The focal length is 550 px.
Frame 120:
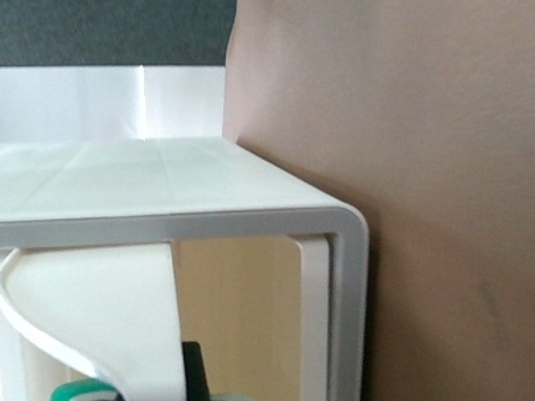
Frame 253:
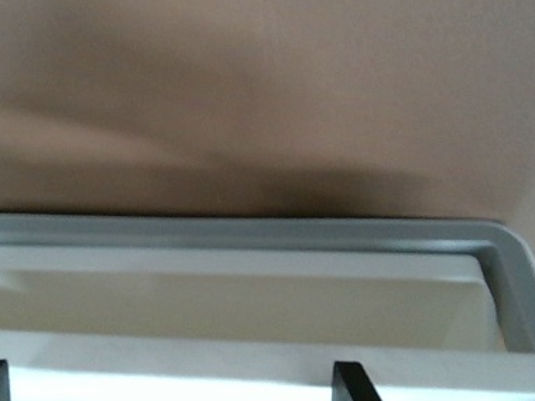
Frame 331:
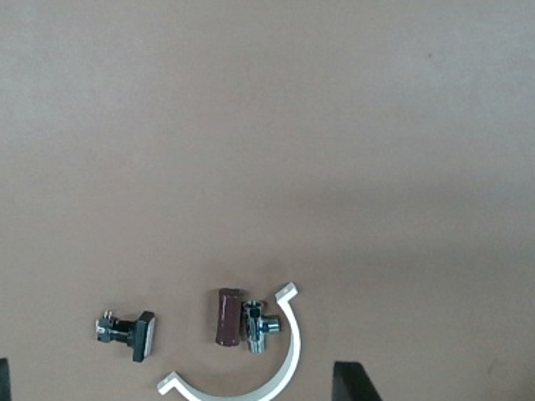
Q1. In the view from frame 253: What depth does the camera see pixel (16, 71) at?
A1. Estimated at 18.6 cm.

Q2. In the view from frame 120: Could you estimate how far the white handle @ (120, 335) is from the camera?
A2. Roughly 14.6 cm.

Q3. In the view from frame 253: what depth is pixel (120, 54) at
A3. Roughly 18.0 cm.

